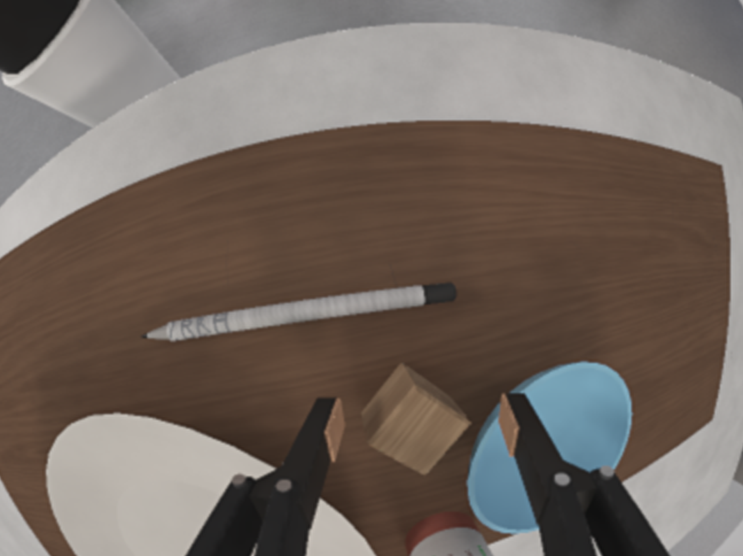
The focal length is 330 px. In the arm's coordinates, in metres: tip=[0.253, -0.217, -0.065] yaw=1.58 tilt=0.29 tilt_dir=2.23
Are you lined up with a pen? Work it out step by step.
Pen: pixel (305, 310)
Going straight down, the gripper lands at: (407, 387)
Gap right in the image ≈ -0.043 m
Gap up in the image ≈ 0.041 m
Image right, in the arm's axes = (cos(yaw), sin(yaw)) = (cos(1.58), sin(1.58)) = (-0.009, 1.000)
Image up, in the arm's axes = (-sin(yaw), cos(yaw)) = (-1.000, -0.009)
Move = gap right × image right + gap up × image up = -0.043 × (-0.009, 1.000) + 0.041 × (-1.000, -0.009) = (-0.041, -0.043) m
New position = tip + move = (0.253, -0.217) + (-0.041, -0.043) = (0.212, -0.260) m
Distance to move = √((-0.041)² + (-0.043)²) = 0.059 m
Lined up (within 0.02 m)? 0.059 ≥ 0.02, so no
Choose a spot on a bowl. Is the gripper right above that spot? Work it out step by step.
Bowl: pixel (575, 425)
Going straight down, the gripper lands at: (407, 387)
Gap right in the image ≈ 0.103 m
Gap up in the image ≈ -0.039 m
Image right, in the arm's axes = (cos(yaw), sin(yaw)) = (cos(1.58), sin(1.58)) = (-0.009, 1.000)
Image up, in the arm's axes = (-sin(yaw), cos(yaw)) = (-1.000, -0.009)
Move = gap right × image right + gap up × image up = 0.103 × (-0.009, 1.000) + (-0.039) × (-1.000, -0.009) = (0.038, 0.103) m
New position = tip + move = (0.253, -0.217) + (0.038, 0.103) = (0.291, -0.114) m
Distance to move = √(0.038² + 0.103²) = 0.110 m
Lined up (within 0.02 m)? 0.110 ≥ 0.02, so no
